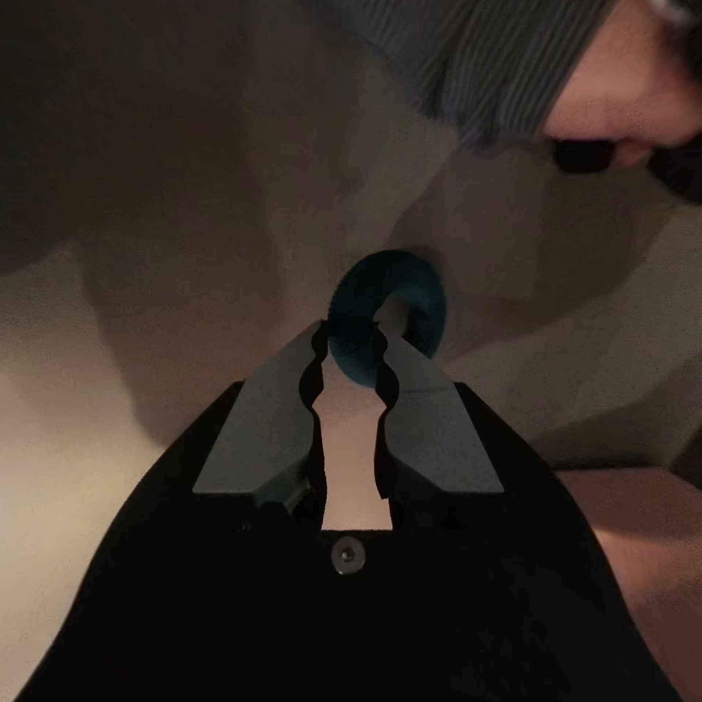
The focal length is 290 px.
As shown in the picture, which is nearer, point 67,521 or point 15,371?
point 15,371

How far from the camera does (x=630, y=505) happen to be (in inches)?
7.80

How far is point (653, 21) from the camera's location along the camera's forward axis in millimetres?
76

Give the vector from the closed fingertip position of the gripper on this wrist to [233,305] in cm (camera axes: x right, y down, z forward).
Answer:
(-7.5, -1.6, 3.6)

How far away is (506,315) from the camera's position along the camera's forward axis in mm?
201

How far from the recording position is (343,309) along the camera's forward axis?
13.5 cm

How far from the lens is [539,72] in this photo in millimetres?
107

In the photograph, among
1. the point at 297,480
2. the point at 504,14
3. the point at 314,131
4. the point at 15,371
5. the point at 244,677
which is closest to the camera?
the point at 244,677

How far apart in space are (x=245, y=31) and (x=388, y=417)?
203 millimetres

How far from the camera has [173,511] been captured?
6.1 centimetres

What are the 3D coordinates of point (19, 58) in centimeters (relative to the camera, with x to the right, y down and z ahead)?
(-16.6, -14.7, 14.7)

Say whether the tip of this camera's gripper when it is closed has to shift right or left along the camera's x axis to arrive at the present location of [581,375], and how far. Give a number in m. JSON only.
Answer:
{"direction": "right", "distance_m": 0.171}

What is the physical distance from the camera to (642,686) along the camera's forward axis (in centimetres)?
4.0

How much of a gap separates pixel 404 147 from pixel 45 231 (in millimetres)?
213

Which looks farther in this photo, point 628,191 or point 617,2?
point 628,191

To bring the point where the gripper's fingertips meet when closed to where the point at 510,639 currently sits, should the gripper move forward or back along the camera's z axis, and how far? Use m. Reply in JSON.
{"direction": "back", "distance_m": 0.112}

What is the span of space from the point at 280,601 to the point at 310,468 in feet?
0.09

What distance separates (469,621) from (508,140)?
209mm

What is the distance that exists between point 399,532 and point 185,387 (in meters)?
0.19

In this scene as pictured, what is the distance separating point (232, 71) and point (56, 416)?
243 mm

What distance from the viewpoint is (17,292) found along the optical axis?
179 mm

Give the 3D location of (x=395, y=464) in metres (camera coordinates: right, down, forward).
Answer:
(0.011, 0.027, 0.070)

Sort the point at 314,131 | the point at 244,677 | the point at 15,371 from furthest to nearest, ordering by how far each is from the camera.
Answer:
the point at 15,371, the point at 314,131, the point at 244,677

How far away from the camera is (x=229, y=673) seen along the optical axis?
0.127ft

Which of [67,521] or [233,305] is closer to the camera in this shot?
[233,305]

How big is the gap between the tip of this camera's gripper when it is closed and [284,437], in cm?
8.6

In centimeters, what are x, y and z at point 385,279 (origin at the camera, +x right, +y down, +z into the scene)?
(1.6, -3.4, 13.8)
